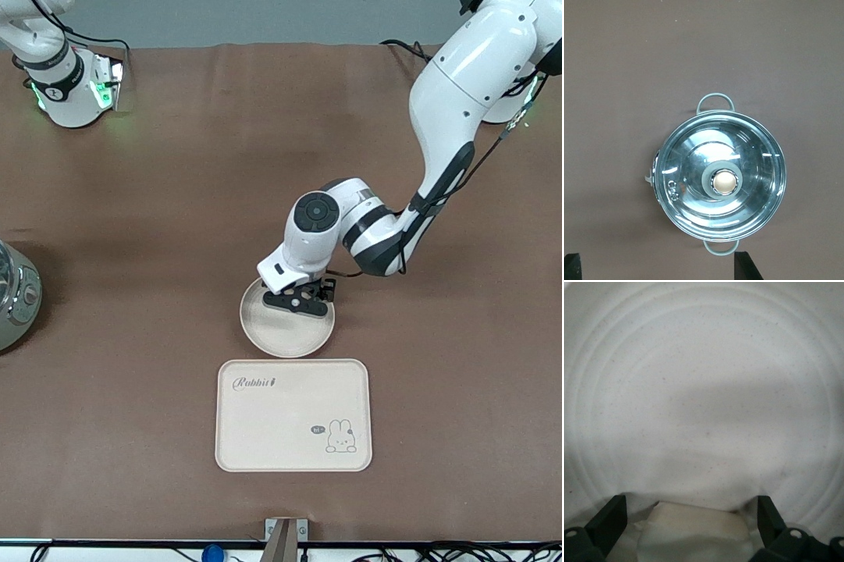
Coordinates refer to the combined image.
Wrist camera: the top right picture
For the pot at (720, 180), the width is 245 millimetres.
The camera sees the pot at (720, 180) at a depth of 436 millimetres.
